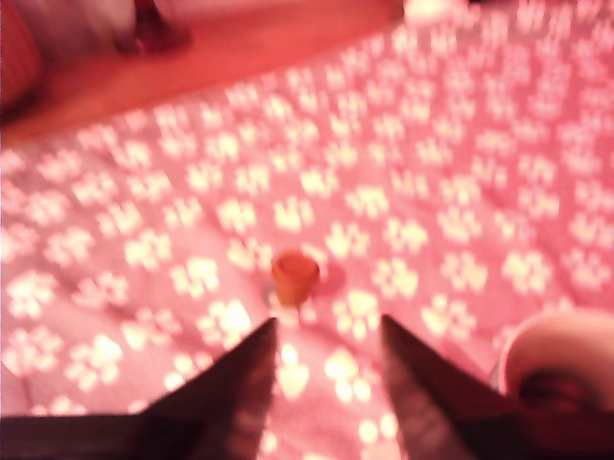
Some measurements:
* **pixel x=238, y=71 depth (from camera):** 48.8 centimeters
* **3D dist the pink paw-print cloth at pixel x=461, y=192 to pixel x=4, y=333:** 33.8 centimeters
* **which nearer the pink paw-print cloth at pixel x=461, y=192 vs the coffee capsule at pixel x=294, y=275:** The coffee capsule
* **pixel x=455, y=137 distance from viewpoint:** 40.5 centimeters
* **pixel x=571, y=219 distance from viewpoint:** 33.5 centimeters
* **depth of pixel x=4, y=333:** 26.8 centimeters
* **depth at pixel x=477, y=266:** 30.4 centimeters
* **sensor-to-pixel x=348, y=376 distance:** 24.7 centimeters
